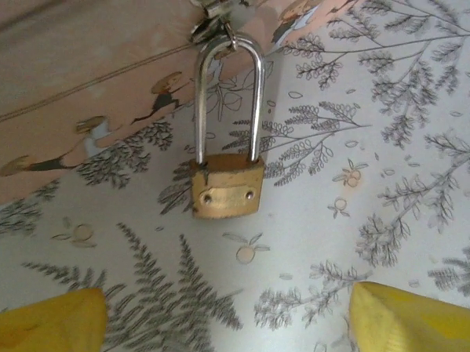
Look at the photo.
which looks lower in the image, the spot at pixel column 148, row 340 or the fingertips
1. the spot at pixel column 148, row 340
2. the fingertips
1. the spot at pixel column 148, row 340
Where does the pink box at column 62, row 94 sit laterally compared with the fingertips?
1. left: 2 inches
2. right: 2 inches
1. left: 2 inches
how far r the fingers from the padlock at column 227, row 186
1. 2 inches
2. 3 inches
1. 2 inches
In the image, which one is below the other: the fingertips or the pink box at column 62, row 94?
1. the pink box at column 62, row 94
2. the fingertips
2. the fingertips
